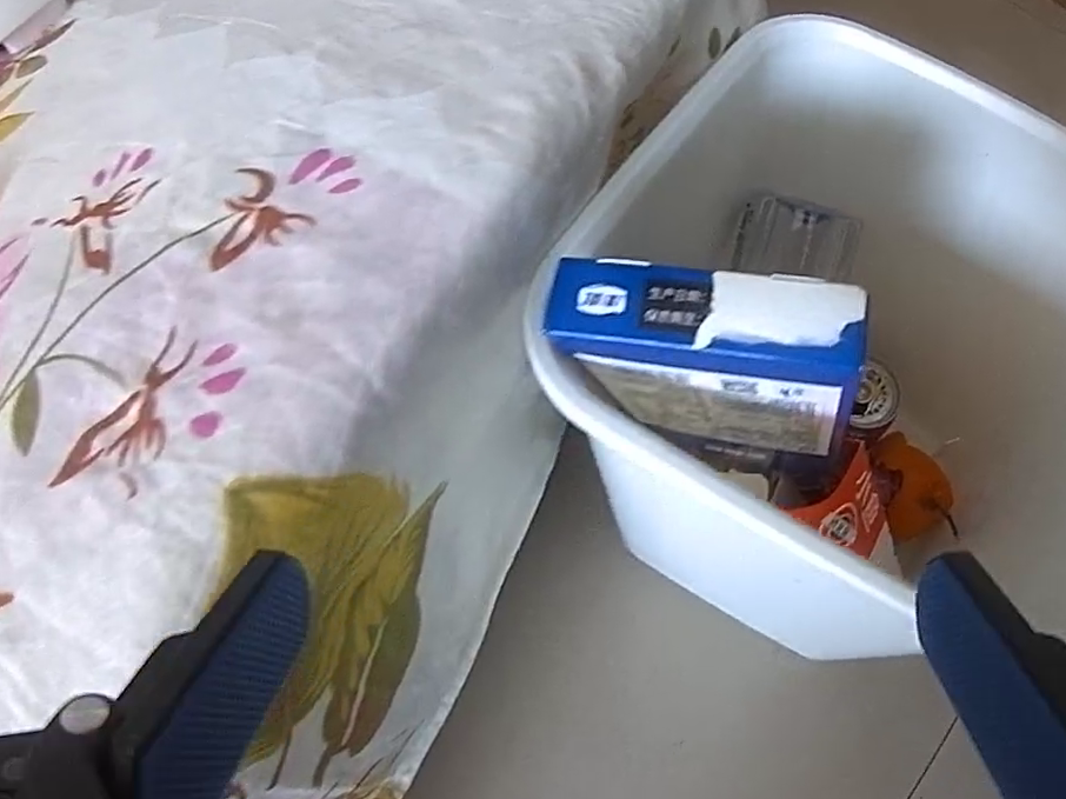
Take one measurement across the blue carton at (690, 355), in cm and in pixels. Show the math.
Actual span ≈ 8.6 cm
Edge pixels: (547, 335), (859, 380)
Span in pixels = √((859 − 547)² + (380 − 335)²) = 315 px
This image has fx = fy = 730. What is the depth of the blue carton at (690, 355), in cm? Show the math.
Distance = focal length × actual span / span in pixels = 730 × 8.6 / 315 = 19.9 cm
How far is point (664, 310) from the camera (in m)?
0.194
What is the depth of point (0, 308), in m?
0.176
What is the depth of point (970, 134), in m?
0.288
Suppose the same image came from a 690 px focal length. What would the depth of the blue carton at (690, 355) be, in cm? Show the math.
Distance = focal length × actual span / span in pixels = 690 × 8.6 / 315 = 18.8 cm
